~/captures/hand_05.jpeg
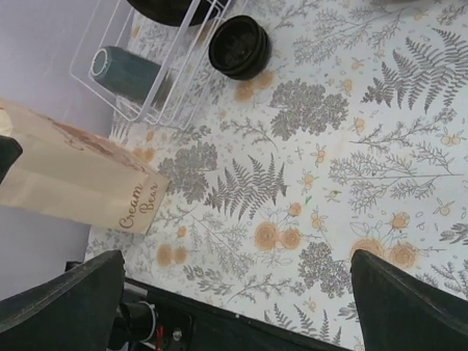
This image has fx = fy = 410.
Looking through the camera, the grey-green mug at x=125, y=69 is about 70.9cm away.
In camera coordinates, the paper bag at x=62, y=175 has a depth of 58.8cm.
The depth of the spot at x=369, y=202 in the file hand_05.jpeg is 47.6cm.
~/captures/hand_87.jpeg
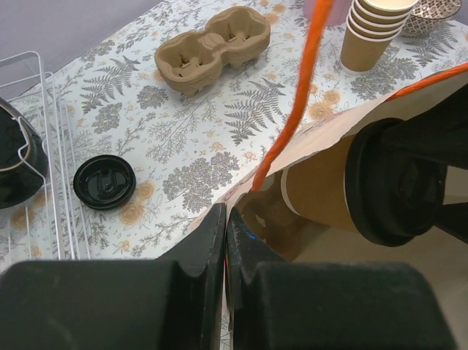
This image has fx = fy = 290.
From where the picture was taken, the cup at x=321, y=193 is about 21.5cm away.
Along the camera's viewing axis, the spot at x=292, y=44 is 58.3cm out.
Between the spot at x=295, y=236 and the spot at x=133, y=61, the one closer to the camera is the spot at x=295, y=236.
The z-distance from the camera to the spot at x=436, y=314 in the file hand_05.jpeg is 8.5cm.
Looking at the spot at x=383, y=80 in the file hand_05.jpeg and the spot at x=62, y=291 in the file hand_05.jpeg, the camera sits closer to the spot at x=62, y=291 in the file hand_05.jpeg.
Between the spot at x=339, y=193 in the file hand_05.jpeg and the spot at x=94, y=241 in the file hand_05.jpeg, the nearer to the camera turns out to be the spot at x=339, y=193 in the file hand_05.jpeg.
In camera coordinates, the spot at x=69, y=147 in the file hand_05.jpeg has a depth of 58.5cm.
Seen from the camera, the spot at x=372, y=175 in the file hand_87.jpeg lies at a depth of 17.3cm.
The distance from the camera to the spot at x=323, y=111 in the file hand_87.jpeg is 51.1cm.
